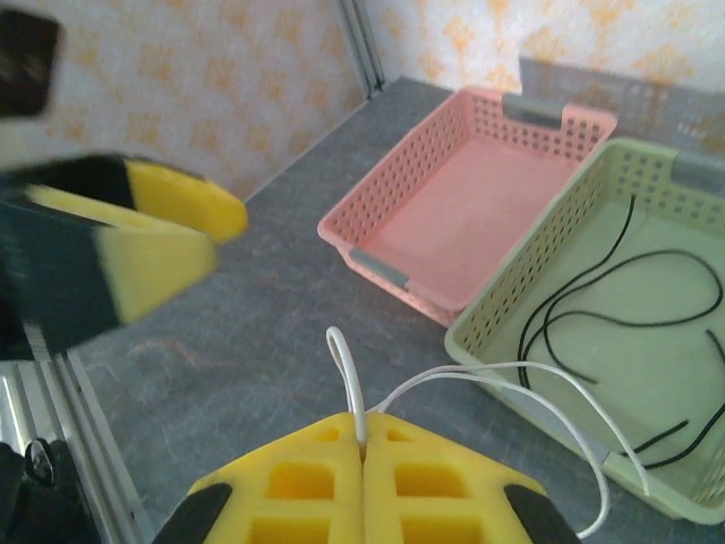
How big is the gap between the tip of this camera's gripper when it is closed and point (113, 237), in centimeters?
10.9

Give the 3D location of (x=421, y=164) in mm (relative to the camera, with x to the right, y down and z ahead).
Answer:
(73, -138, 590)

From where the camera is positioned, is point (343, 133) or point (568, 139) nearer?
point (568, 139)

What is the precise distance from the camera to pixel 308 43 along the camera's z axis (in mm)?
752

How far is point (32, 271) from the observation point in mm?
145

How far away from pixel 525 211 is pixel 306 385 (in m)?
0.328

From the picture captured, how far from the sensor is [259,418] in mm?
477

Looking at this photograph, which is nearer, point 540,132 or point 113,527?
point 113,527

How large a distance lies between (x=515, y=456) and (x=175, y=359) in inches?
16.49

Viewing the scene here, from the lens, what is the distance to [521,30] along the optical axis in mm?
569

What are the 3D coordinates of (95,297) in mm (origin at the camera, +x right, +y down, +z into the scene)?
(-93, 10, 151)

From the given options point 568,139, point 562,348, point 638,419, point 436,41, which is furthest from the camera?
point 436,41

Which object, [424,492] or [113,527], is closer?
[424,492]

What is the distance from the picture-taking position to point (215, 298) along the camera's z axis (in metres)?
0.609

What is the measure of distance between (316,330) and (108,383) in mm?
293

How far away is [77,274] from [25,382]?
0.636m

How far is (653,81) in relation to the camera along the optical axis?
1.611 feet

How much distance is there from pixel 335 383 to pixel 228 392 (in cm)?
13.3

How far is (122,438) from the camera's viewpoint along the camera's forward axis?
0.515 metres

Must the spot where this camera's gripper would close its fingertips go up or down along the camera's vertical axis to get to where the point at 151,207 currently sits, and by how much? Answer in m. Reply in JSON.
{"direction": "up", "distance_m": 0.066}

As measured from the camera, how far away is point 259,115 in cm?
75.2

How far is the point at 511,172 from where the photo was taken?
0.578m

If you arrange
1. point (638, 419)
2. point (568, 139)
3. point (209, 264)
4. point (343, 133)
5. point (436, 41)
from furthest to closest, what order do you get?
point (343, 133) > point (436, 41) > point (568, 139) > point (638, 419) > point (209, 264)

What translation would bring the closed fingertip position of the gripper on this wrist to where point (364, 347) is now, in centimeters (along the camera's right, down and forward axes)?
(-0.4, 5.3, 39.9)

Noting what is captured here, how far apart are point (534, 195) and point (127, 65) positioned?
0.563 m

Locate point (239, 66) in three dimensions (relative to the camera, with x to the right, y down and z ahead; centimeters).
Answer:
(-20.1, -31.8, 69.2)

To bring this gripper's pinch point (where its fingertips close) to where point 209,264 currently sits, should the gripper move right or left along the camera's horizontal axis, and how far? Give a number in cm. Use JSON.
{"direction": "left", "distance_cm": 6.1}
